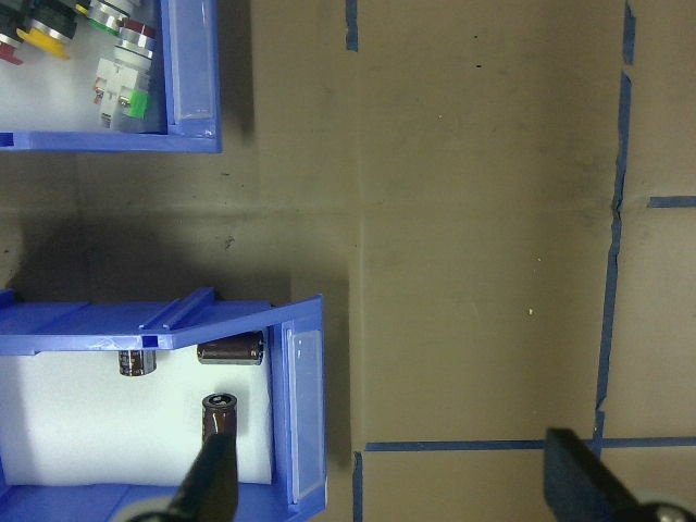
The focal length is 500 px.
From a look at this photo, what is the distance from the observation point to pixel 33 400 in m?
0.464

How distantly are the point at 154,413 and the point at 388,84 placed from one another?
36.8 centimetres

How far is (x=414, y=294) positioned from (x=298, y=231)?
0.123 m

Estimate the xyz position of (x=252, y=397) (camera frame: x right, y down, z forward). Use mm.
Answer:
(-92, 127, 466)

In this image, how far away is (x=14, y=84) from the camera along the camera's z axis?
1.358 feet

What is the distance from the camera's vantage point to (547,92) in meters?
0.438

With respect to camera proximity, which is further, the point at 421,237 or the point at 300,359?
the point at 421,237

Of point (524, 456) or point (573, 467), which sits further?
point (524, 456)

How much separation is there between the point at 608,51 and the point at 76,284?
1.712ft

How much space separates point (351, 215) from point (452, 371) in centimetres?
18.0

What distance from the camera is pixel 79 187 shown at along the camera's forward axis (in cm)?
45.4

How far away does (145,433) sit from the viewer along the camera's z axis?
1.545 feet

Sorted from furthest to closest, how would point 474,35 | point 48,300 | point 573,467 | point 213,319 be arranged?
point 48,300 > point 474,35 > point 213,319 > point 573,467

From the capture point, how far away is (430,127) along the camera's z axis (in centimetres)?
44.4

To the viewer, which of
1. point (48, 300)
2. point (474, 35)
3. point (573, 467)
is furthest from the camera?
point (48, 300)

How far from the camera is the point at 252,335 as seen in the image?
431 mm

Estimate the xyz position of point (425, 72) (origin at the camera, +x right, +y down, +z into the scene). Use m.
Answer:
(0.064, -0.163, 0.435)

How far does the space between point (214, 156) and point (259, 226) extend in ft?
0.242

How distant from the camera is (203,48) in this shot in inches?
14.78

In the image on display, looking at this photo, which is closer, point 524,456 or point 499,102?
point 499,102

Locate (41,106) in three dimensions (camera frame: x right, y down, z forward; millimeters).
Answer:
(-259, -129, 418)

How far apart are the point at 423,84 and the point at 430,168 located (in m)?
0.072

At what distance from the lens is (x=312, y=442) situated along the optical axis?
42.8 cm
